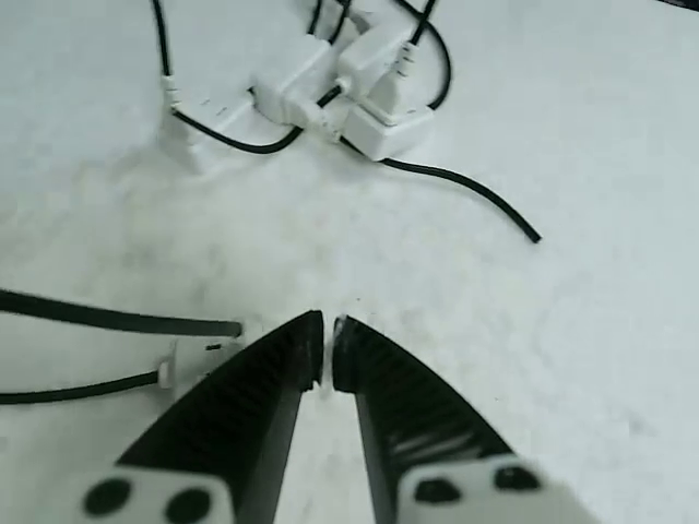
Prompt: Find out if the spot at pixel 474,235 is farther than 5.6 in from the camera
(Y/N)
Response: Y

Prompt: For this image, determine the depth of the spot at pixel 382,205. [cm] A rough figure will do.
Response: approx. 28 cm

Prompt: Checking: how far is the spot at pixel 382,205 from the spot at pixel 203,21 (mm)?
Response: approx. 198 mm

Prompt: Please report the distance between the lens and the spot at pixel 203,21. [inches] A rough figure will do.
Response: approx. 14 in

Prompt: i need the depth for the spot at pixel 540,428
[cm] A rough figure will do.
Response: approx. 22 cm

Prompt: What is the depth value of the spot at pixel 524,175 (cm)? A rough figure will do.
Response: approx. 30 cm

